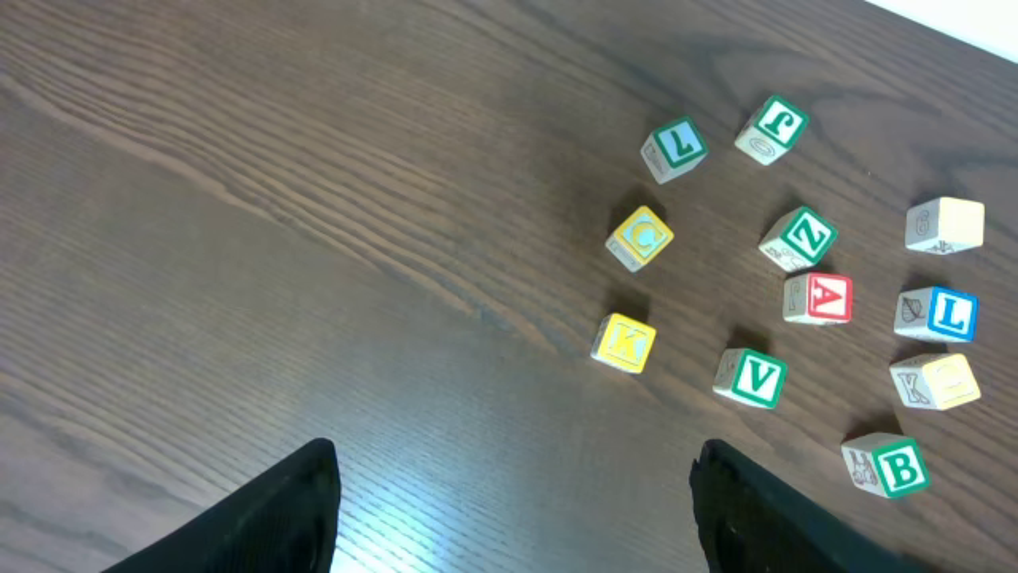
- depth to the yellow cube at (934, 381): 12.8 inches
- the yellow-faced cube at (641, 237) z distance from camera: 13.3 inches
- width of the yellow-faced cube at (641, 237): 1.5 inches
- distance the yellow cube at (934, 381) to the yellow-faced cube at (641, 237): 8.2 inches
